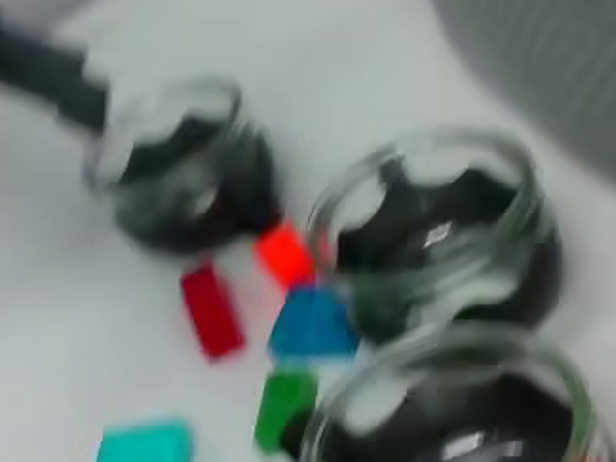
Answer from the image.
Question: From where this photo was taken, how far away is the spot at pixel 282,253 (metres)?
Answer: 0.440 metres

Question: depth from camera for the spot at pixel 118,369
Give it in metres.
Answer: 0.445 metres

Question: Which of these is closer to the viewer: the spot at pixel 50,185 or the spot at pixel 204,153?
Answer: the spot at pixel 204,153

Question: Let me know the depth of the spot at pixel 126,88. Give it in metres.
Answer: 0.627 metres

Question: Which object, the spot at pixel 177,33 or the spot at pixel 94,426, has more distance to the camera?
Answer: the spot at pixel 177,33

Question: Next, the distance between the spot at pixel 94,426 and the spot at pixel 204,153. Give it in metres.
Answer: 0.113 metres

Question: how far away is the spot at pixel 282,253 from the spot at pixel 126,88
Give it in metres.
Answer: 0.225 metres

